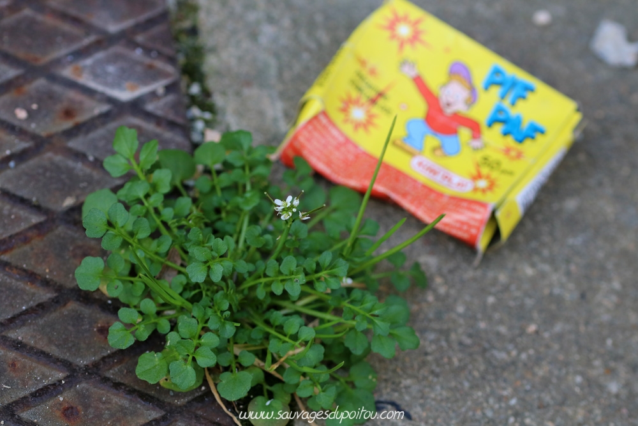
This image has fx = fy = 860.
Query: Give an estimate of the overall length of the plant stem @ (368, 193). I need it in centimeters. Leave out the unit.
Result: 3.6
